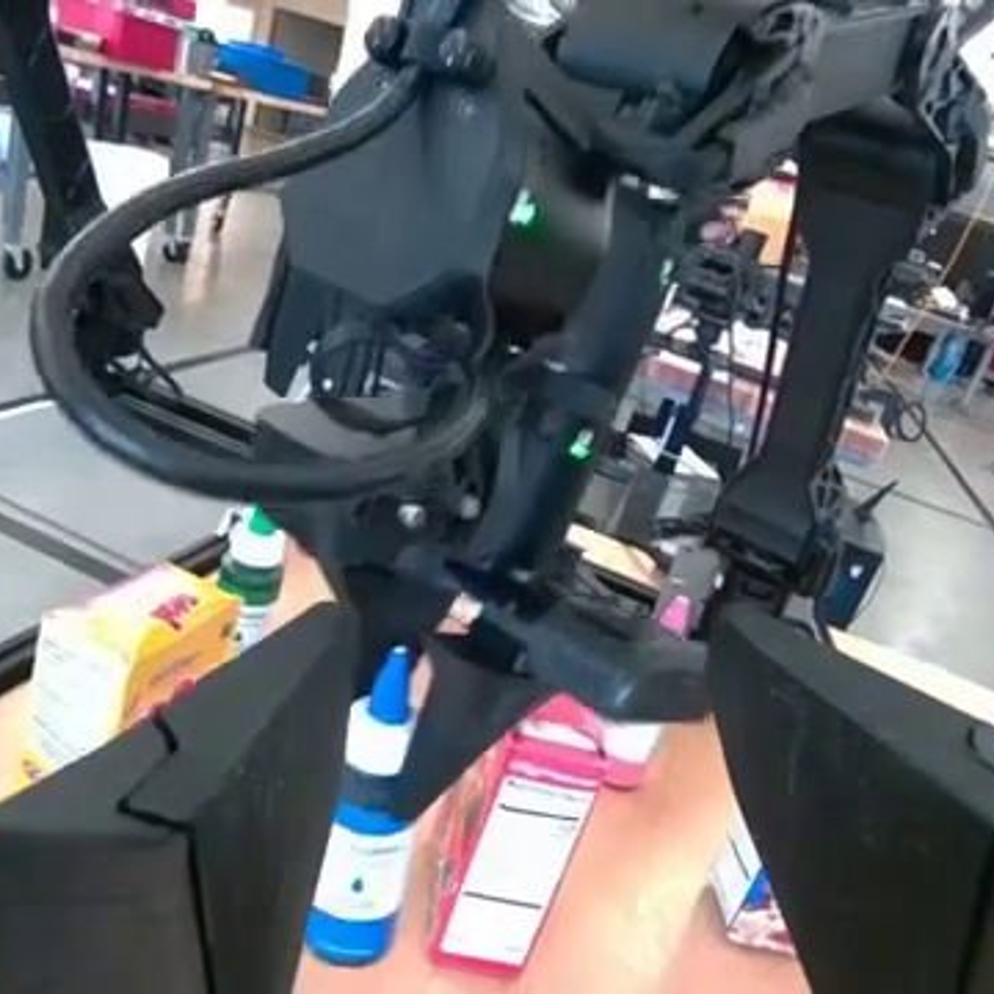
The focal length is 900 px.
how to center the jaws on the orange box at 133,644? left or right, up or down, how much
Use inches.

left 5.0 and down 4.2

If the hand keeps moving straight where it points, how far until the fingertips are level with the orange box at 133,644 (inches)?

7.2

